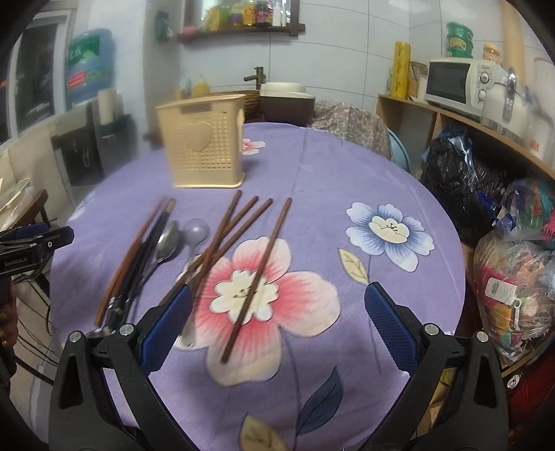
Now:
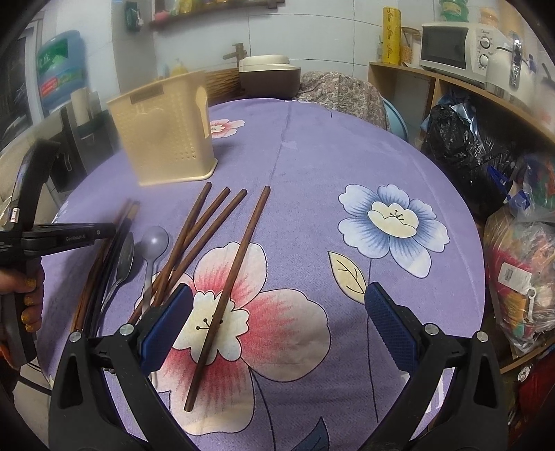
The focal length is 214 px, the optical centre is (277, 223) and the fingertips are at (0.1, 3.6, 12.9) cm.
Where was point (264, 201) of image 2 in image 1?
[287, 209]
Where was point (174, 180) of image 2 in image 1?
[208, 186]
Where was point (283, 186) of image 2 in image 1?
[302, 200]
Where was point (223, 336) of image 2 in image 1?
[258, 302]
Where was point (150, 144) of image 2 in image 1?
[192, 151]
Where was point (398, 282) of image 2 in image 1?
[391, 272]
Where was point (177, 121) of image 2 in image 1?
[219, 135]
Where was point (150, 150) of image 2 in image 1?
[191, 156]
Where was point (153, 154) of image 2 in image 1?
[193, 160]
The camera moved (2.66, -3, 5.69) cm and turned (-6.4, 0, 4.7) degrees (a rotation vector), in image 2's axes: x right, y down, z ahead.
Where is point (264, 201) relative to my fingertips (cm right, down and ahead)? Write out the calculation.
In image 1: (287, 209)
Lens distortion: small
Without the rotation = (287, 209) rotated by (6.4, 0, -4.7) degrees = (285, 184)
Parallax in x = 285 − 264 = 21 px
Pixels from centre = 285 − 277 = 8 px
Depth = (focal length × move right − pixels from centre × move ahead) / parallax = (214 × 2.66 − 8 × 5.69) / 21 = (569.24 − 45.52) / 21 = 523.72 / 21 = 24.9 cm
Right of the camera = (x − centre x) × depth / focal length = (264 − 277) × 24.9 / 214 = -1.5 cm
Down from the camera = (y − centre y) × depth / focal length = (201 − 223) × 24.9 / 214 = -2.6 cm
From the fingertips = (right, down, depth) − fingertips = (-1.5, -2.6, 24.9) − (0.1, 3.6, 12.9) = (-1.6, -6.2, 12.0) cm
Would the fingertips close on that exact spot? no
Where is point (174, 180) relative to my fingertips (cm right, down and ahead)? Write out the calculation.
In image 1: (208, 186)
Lens distortion: too large to triangulate
Estimated depth ≈ 29.0 cm
Right of the camera ≈ -15.4 cm
Down from the camera ≈ -6.4 cm
From the fingertips = (right, down, depth) − fingertips = (-15.4, -6.4, 29.0) − (0.1, 3.6, 12.9) = (-15.5, -10.0, 16.1) cm
Would the fingertips close on that exact spot? no
